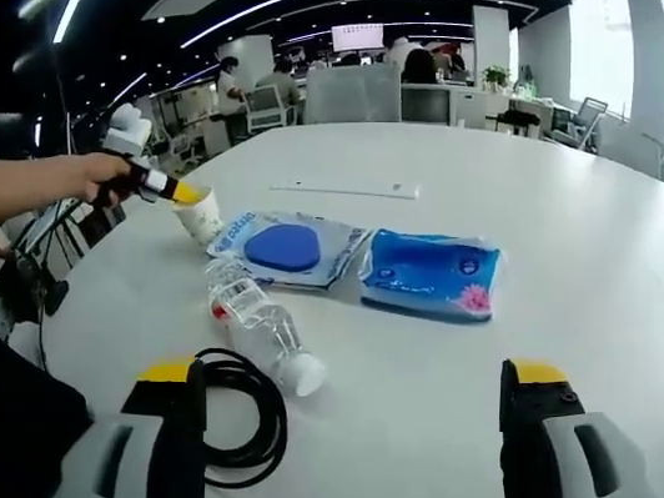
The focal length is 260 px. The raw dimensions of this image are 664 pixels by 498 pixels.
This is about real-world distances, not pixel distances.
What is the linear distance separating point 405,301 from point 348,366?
84mm

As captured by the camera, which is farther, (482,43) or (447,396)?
(482,43)

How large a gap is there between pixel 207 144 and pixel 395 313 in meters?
3.95

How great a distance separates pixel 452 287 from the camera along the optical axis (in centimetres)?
24.1

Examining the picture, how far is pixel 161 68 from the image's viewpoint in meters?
3.59

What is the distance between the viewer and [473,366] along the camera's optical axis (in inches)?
7.65

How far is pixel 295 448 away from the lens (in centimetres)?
16.4

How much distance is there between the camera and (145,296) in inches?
12.92

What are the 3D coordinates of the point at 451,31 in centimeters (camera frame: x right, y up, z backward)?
(219.4, 415.0, -335.1)

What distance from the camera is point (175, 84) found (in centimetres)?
389.0

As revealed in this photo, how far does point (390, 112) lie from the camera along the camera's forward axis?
1.04 m

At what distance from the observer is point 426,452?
14.6cm

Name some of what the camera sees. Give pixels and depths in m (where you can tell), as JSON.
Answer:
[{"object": "blue-and-white plastic pouch", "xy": [288, 250], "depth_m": 0.337}, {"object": "coiled black cable", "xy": [244, 412]}]

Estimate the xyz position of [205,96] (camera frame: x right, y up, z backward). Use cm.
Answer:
(-236.9, 278.2, -386.5)

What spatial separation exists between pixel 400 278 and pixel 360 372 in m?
0.10

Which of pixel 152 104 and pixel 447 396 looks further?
pixel 152 104

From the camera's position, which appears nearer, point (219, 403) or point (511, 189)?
point (219, 403)

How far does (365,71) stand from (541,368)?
1282 millimetres
